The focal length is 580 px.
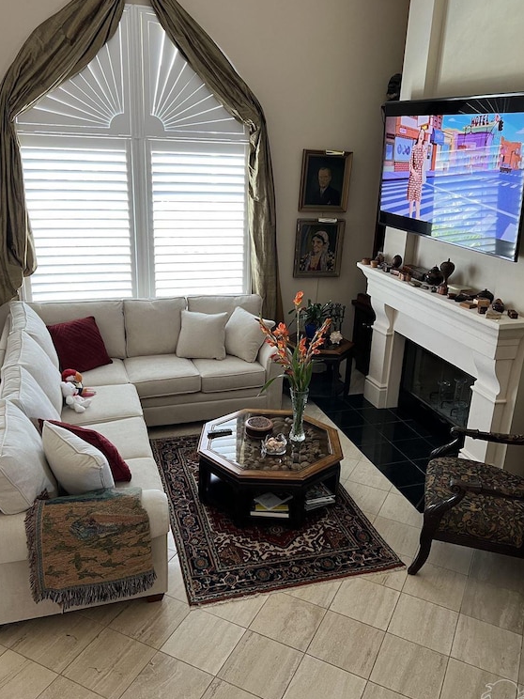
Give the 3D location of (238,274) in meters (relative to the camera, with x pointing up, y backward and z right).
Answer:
(0.73, -5.65, -0.22)

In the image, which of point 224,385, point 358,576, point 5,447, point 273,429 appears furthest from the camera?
point 224,385

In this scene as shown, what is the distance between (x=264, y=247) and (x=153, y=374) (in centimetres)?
166

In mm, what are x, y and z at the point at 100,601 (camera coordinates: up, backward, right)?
(-1210, -2843, -777)

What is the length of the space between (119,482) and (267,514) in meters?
0.94

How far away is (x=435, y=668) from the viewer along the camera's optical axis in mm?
2716

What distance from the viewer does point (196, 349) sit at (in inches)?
196

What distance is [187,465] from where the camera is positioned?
14.1 ft

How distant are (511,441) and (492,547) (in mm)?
688

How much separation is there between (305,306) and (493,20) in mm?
2932

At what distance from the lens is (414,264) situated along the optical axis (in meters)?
4.96

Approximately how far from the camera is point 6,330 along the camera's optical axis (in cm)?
458

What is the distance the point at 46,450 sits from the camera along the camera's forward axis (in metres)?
2.88

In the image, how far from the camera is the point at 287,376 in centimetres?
377

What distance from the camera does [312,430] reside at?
3996 mm

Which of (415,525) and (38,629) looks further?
(415,525)

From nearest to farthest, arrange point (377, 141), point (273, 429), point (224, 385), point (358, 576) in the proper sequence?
point (358, 576)
point (273, 429)
point (224, 385)
point (377, 141)

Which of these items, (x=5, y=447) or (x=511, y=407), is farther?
(x=511, y=407)

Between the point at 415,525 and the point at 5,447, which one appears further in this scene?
the point at 415,525

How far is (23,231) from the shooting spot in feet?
15.7

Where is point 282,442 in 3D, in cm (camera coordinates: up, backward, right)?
(-59, -371, 13)

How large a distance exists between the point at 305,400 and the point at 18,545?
1.86 m

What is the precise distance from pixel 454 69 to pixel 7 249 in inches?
148
